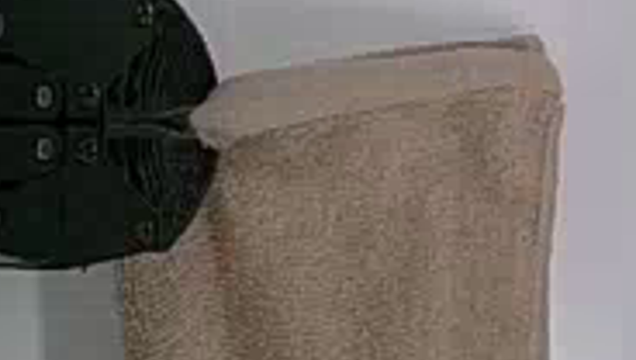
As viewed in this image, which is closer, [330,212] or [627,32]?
[330,212]

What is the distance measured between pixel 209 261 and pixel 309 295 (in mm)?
35

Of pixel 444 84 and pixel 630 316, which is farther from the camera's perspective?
pixel 630 316

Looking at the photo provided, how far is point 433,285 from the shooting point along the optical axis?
0.272 meters

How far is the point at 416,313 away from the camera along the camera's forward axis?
0.270m

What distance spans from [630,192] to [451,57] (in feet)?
0.378

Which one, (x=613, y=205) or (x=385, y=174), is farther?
(x=613, y=205)

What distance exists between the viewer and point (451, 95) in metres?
0.262

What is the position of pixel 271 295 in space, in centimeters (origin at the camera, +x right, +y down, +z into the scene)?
(-1.3, 3.6, 24.8)

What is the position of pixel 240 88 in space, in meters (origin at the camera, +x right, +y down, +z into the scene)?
(-0.022, -0.027, 0.229)

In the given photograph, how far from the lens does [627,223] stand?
313mm

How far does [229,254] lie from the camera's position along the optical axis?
241 mm

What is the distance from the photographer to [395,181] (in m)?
0.260

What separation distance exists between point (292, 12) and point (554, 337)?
16.9 centimetres

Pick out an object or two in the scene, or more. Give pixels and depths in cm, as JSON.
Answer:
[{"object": "towel", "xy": [343, 295], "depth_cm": 25.8}]

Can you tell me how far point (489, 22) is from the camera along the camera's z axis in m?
0.268

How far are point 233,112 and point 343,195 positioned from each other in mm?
49

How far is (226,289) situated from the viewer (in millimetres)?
244
